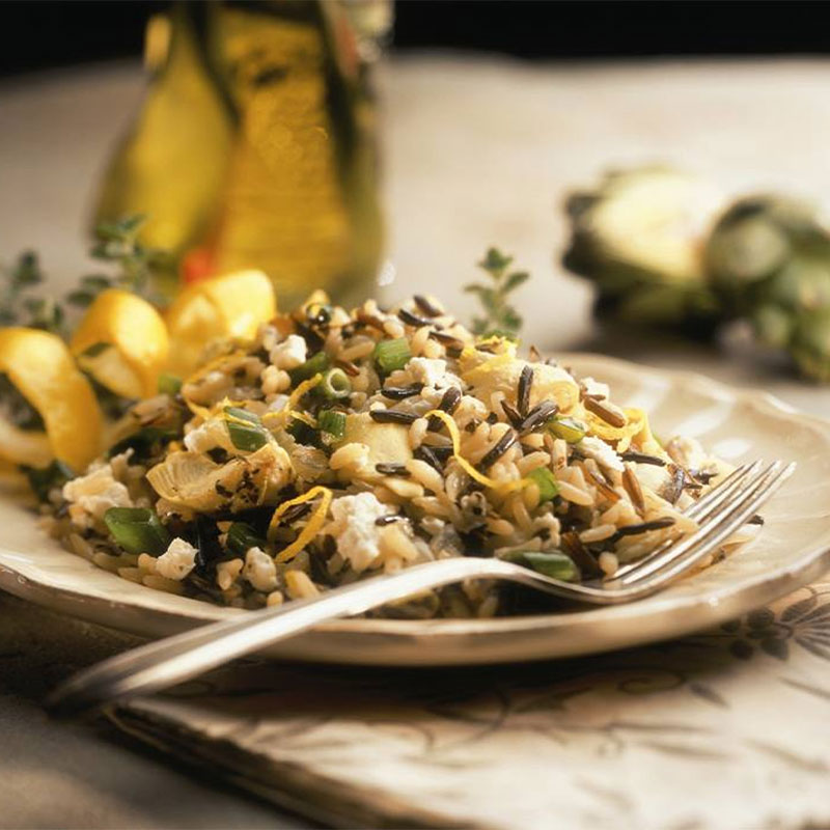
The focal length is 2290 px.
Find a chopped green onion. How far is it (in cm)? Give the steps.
Position in the image: (546, 563)
Opposite edges: (502, 556), (578, 572)
Size in pixels = √((578 − 502)² + (572 − 556)²) = 78 px
Physical size ≈ 1.8 cm
Distance = focal length × physical size ÷ size in pixels = 2290 × 1.8 ÷ 78 = 52.8 cm
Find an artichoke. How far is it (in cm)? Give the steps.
Position in the image: (646, 246)
Opposite edges: (609, 173), (694, 331)
Size in pixels = √((694 − 609)² + (331 − 173)²) = 179 px
Physical size ≈ 6.8 cm
Distance = focal length × physical size ÷ size in pixels = 2290 × 6.8 ÷ 179 = 87.0 cm
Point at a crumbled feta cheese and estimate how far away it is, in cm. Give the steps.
Position in the image: (357, 528)
Opposite edges: (356, 495), (358, 571)
Size in pixels = √((358 − 356)² + (571 − 495)²) = 76 px
Physical size ≈ 1.7 cm
Distance = focal length × physical size ÷ size in pixels = 2290 × 1.7 ÷ 76 = 51.2 cm
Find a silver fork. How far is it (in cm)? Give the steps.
Position in the image: (414, 580)
Opposite edges: (51, 694), (787, 476)
Size in pixels = √((787 − 51)² + (694 − 476)²) = 768 px
Physical size ≈ 16.6 cm
Distance = focal length × physical size ÷ size in pixels = 2290 × 16.6 ÷ 768 = 49.5 cm
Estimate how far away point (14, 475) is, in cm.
63.7
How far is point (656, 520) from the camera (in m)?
0.537
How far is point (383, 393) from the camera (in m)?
0.567
